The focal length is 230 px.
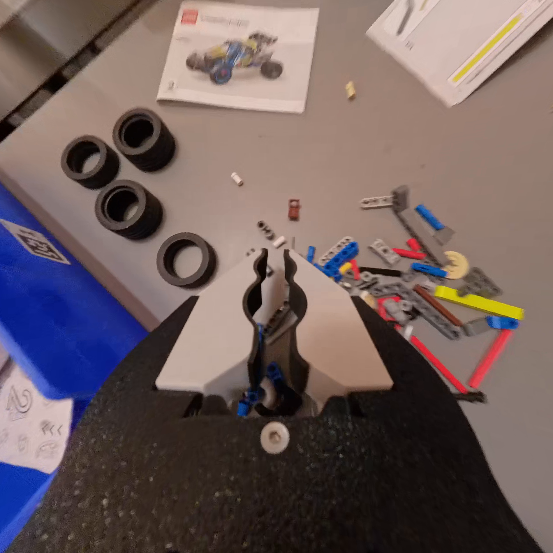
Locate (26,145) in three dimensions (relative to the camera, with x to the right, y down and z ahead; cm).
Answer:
(-23.6, -12.4, 22.2)

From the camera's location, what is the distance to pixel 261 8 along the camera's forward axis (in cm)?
22.2

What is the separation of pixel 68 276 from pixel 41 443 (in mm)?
119

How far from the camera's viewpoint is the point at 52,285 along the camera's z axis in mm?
138

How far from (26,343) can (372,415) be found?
0.400ft

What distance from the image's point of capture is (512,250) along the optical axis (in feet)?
0.562

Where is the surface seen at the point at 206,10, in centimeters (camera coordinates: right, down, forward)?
(-6.6, -24.9, 22.1)

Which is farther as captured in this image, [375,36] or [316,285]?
[375,36]

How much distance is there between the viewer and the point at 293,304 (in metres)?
0.111

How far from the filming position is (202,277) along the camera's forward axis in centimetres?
17.7

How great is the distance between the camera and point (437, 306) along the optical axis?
16.5 centimetres

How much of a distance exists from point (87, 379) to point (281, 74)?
0.261 metres

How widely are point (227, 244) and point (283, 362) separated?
0.334ft

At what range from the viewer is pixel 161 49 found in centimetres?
22.5

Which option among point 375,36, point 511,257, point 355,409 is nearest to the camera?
point 355,409

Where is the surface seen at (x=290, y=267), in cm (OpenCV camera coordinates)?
(0.8, -0.5, 12.5)

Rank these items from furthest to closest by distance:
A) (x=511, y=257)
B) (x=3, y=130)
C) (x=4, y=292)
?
(x=3, y=130)
(x=511, y=257)
(x=4, y=292)

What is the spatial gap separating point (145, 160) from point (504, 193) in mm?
282

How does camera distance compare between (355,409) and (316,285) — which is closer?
(355,409)

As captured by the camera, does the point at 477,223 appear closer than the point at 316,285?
No

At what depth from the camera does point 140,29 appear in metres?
0.231

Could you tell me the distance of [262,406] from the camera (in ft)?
0.550

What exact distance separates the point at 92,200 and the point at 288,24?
0.238 m
